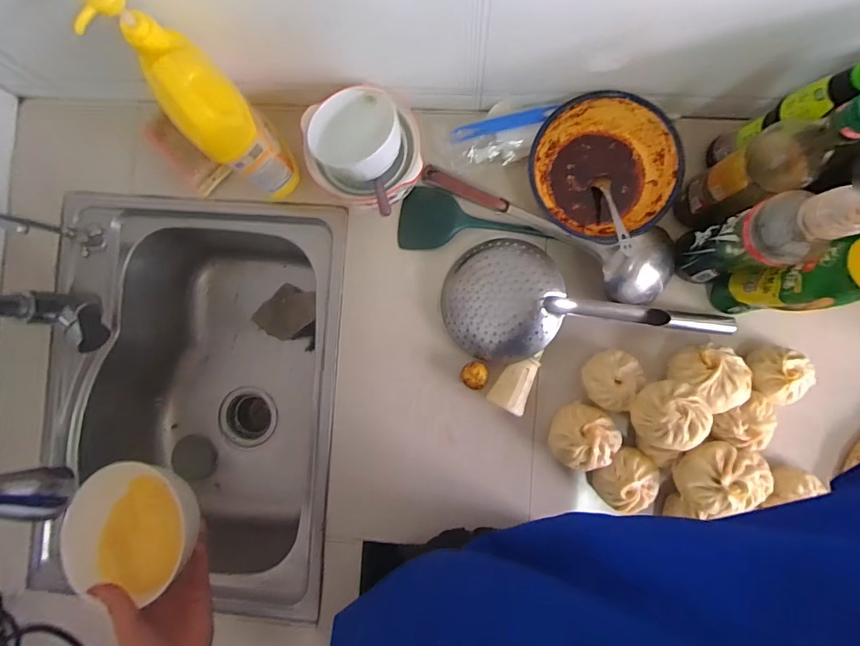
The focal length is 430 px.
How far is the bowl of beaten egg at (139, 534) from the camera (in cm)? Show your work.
Endpoints: (135, 461), (136, 605)
Actual size ≈ 15.6 cm
Apparent size = √((136 − 135)² + (605 − 461)²) = 144 px
Distance from the camera = focal length × actual size ÷ apparent size = 430 × 15.6 ÷ 144 = 46.6 cm
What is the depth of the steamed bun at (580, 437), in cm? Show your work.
Endpoints: (548, 437), (622, 437)
Actual size ≈ 9.4 cm
Apparent size = 622 − 548 = 74 px
Distance from the camera = focal length × actual size ÷ apparent size = 430 × 9.4 ÷ 74 = 54.6 cm
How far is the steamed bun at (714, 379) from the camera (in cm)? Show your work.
Endpoints: (679, 351), (745, 402)
Actual size ≈ 10.2 cm
Apparent size = √((745 − 679)² + (402 − 351)²) = 83 px
Distance from the camera = focal length × actual size ÷ apparent size = 430 × 10.2 ÷ 83 = 52.8 cm
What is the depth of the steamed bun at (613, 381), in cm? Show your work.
Endpoints: (580, 381), (645, 381)
Actual size ≈ 8.3 cm
Apparent size = 645 − 580 = 65 px
Distance from the camera = focal length × actual size ÷ apparent size = 430 × 8.3 ÷ 65 = 54.9 cm
